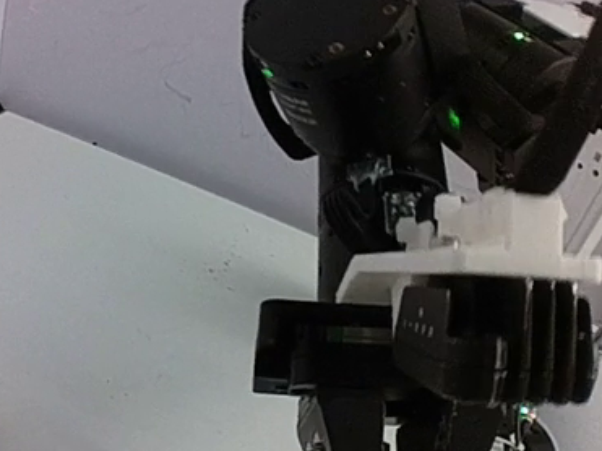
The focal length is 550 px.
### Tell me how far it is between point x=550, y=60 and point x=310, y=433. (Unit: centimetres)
18.0 centimetres

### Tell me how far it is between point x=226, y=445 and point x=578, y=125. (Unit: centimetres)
43.2 centimetres

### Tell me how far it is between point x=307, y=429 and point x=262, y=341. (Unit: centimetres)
4.2 centimetres

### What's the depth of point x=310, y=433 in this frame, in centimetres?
Approximately 19.0 centimetres.

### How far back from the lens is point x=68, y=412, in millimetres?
418 millimetres or so.

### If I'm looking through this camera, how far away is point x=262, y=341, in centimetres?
17.5 centimetres, roughly.

